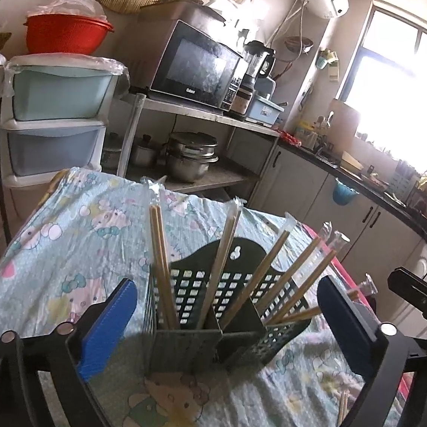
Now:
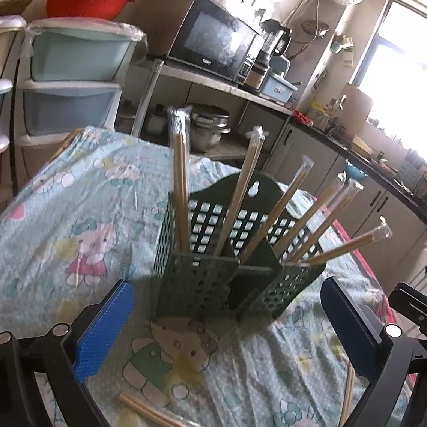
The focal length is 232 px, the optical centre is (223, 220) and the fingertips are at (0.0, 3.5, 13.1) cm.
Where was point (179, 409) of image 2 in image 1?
out of view
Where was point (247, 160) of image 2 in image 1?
[226, 230]
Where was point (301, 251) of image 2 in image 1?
[287, 306]
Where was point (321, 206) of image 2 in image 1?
[308, 256]
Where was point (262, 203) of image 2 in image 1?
[245, 265]
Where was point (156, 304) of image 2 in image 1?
[148, 362]
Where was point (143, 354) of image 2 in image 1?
[139, 408]
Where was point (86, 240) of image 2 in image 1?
[76, 299]
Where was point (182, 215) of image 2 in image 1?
[165, 284]
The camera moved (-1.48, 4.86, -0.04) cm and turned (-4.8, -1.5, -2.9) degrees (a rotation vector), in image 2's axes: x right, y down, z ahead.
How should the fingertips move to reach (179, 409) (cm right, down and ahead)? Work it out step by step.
Same point in image 1: out of view, so can't triangulate
Depth by eye: about 16.0 cm
Right of the camera: about -4.1 cm
Down from the camera: about 17.8 cm
From the fingertips = (right, down, depth) - fingertips = (-4.1, 17.8, 16.0) - (0.0, 3.5, 13.1) = (-4.1, 14.3, 2.9) cm
If I closed now, would that point be between the fingertips? no
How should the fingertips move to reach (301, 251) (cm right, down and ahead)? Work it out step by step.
Same point in image 1: (287, 306)
Lens distortion: too large to triangulate
Depth by eye: about 26.0 cm
Right of the camera: about 9.1 cm
Down from the camera: about 3.6 cm
From the fingertips = (right, down, depth) - fingertips = (9.1, 3.6, 26.0) - (0.0, 3.5, 13.1) = (9.1, 0.1, 12.9) cm
If I closed now, would that point be between the fingertips? no
